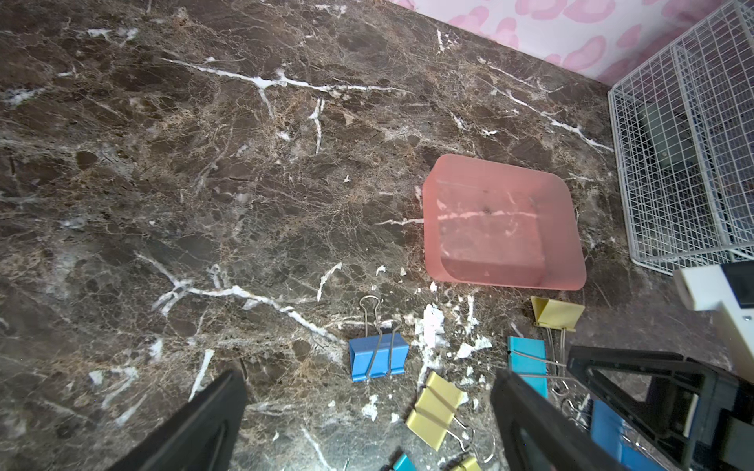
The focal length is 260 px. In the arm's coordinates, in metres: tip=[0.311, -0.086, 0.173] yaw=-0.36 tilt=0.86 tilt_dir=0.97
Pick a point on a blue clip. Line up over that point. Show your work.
Blue clip: at (378, 352)
Where the gripper would land: (322, 357)
Error right in the image ≈ 0.045 m
Error up in the image ≈ 0.004 m
Image right, in the arm's axes = (cos(yaw), sin(yaw)) = (cos(-0.36), sin(-0.36)) = (0.936, -0.352)
Image up, in the arm's axes = (-sin(yaw), cos(yaw)) = (0.352, 0.936)
Move = error right × image right + error up × image up = 0.045 × (0.936, -0.352) + 0.004 × (0.352, 0.936) = (0.044, -0.012) m
Goal = tip + move = (0.311, -0.086) + (0.044, -0.012) = (0.355, -0.098) m
Length of the move = √(0.044² + (-0.012)²) = 0.046 m
Already lined up (within 0.02 m)? 0.046 ≥ 0.02, so no
